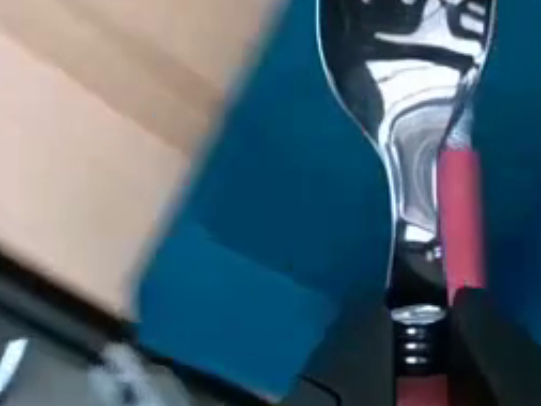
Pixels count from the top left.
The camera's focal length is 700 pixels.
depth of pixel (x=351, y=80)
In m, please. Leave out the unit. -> 0.103
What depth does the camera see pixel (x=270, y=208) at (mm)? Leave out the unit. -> 263
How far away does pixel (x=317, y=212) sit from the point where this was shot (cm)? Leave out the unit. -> 26.3
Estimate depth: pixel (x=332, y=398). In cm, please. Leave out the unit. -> 6.9
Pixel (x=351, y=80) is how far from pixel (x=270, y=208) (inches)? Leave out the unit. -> 6.3
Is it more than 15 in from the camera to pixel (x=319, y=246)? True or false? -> false
